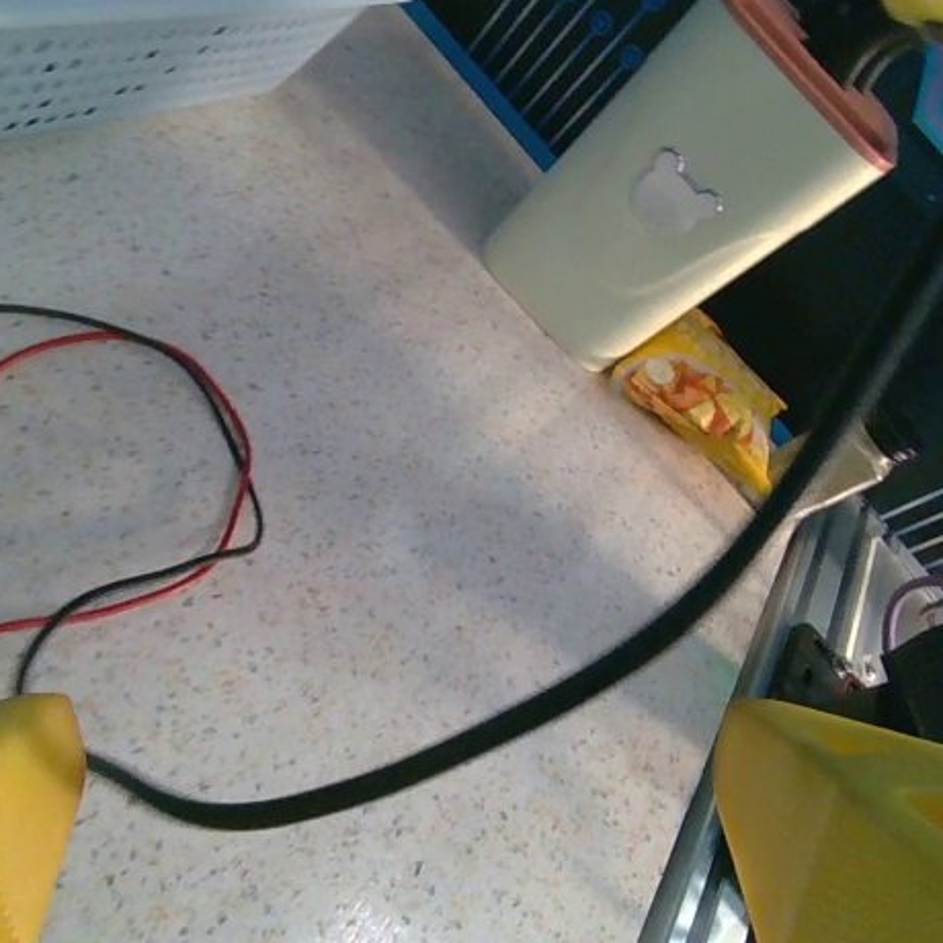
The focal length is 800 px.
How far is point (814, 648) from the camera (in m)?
0.497
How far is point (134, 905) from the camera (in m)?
0.238
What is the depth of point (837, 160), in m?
0.390
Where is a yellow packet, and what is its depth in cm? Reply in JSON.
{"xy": [704, 398], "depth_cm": 52.3}
